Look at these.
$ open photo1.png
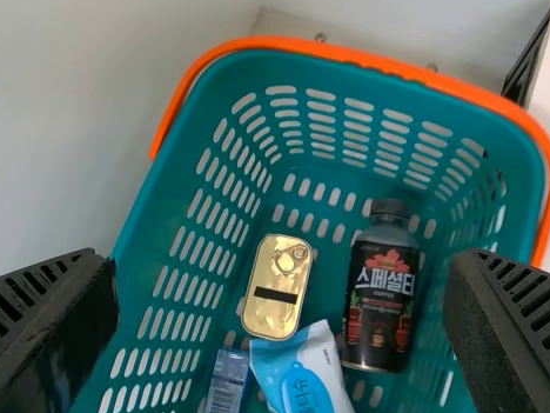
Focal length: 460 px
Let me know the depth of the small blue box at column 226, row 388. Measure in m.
0.453 meters

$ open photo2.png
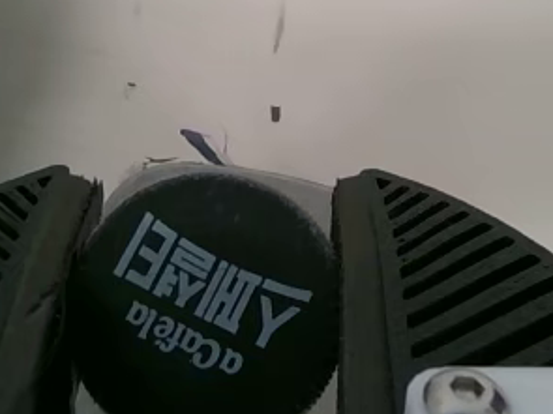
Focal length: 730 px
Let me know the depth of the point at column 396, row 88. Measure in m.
0.291 meters

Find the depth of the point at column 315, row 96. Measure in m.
0.289 meters

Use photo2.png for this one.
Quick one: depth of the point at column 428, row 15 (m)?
0.298 meters

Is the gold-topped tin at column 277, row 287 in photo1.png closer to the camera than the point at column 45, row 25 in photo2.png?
no

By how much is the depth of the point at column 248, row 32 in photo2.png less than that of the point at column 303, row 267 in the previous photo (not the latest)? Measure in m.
0.154 meters

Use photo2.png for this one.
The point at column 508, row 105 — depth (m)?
0.292 meters

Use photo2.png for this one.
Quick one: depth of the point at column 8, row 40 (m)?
0.288 meters

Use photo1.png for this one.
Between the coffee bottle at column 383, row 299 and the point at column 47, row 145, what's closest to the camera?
the point at column 47, row 145

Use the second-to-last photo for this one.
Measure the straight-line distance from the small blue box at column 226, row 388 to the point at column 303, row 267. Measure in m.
0.143 meters

